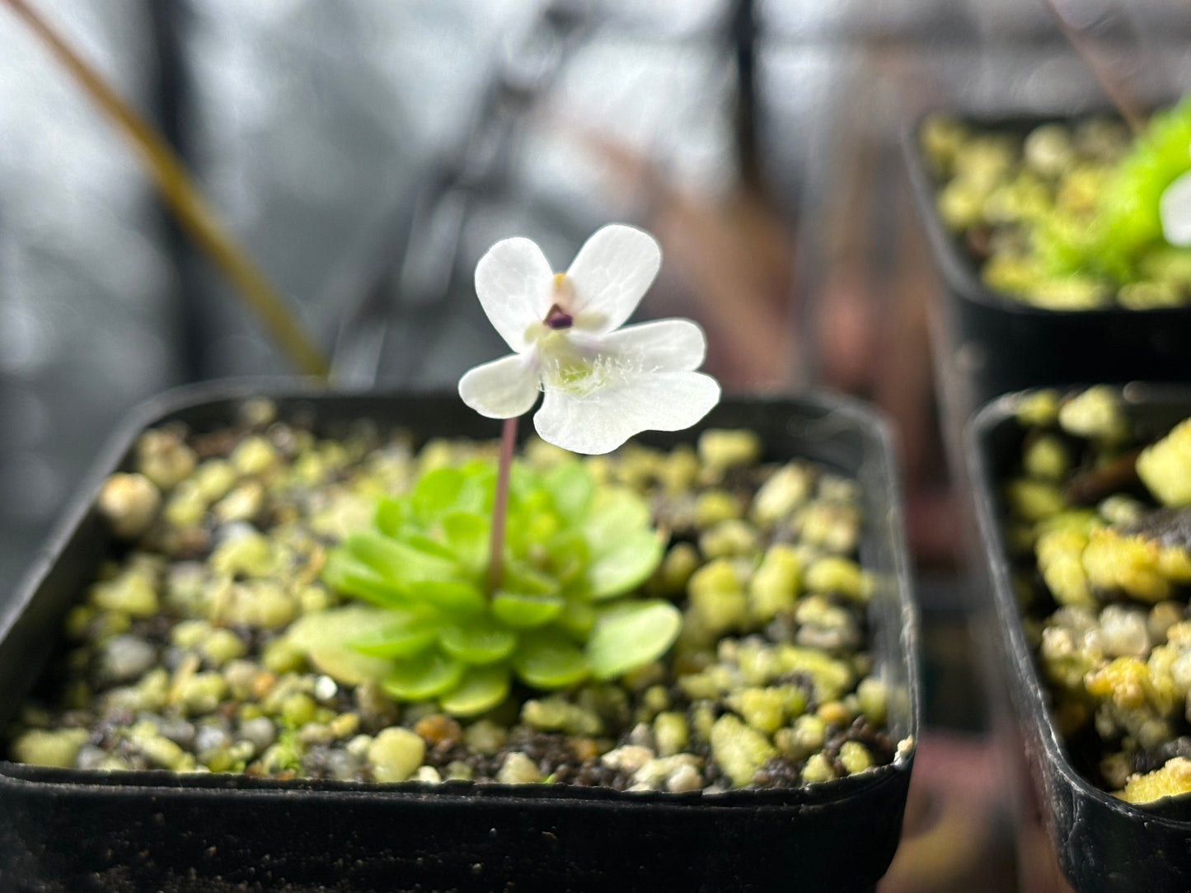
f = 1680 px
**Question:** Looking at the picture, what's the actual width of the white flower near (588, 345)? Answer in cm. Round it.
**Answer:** 2 centimeters

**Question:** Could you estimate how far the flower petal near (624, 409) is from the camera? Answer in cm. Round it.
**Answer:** 11 centimeters

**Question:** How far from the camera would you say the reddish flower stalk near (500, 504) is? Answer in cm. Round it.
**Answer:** 12 centimeters

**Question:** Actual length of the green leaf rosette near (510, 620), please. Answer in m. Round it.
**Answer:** 0.03 meters

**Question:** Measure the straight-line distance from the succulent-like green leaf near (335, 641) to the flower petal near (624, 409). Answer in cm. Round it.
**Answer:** 3 centimeters

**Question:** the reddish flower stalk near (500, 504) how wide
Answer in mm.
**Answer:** 1 millimeter

